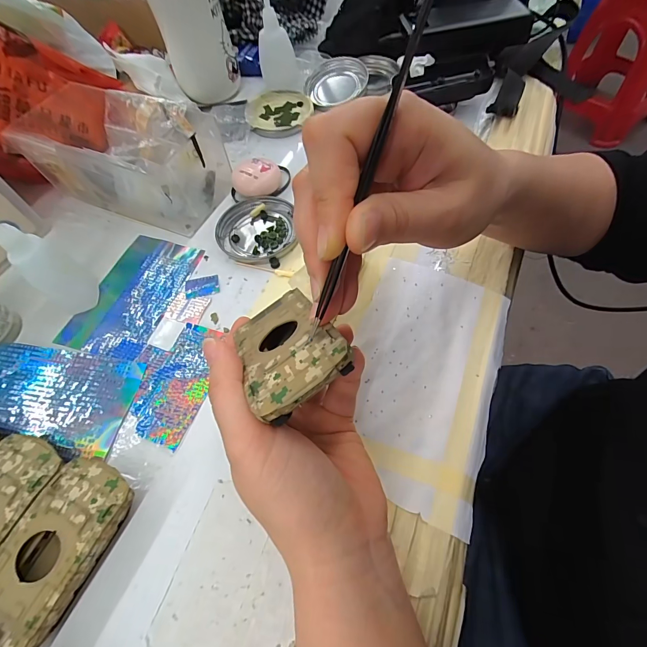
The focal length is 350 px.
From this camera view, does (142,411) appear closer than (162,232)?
Yes

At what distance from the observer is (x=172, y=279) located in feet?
1.06

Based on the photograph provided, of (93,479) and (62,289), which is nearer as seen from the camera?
(93,479)

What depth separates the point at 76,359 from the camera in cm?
28.6

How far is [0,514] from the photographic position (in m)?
0.22

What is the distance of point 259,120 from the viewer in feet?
1.41

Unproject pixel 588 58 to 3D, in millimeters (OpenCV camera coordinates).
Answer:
(1182, -1171, 1511)

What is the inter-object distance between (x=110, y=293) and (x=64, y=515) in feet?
0.60

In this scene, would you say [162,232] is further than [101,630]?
Yes

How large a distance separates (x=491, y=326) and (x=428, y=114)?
18.3cm

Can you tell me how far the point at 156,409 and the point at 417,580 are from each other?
0.683 ft

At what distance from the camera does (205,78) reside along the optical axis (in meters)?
0.44

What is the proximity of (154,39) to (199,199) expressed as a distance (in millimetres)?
286

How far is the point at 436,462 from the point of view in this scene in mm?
222

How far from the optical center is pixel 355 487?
164 millimetres

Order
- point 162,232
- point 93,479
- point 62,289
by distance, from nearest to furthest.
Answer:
point 93,479
point 62,289
point 162,232

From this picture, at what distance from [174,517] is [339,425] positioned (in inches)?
5.00

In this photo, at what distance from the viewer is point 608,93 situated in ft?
5.54

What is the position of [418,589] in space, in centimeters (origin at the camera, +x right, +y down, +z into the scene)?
(5.3, 14.8, 18.7)

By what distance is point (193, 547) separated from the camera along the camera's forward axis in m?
0.22

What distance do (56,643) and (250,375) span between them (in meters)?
0.20

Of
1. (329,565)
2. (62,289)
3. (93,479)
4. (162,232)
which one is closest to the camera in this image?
(329,565)

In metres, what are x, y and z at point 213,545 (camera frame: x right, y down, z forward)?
(-0.067, 0.138, 0.217)
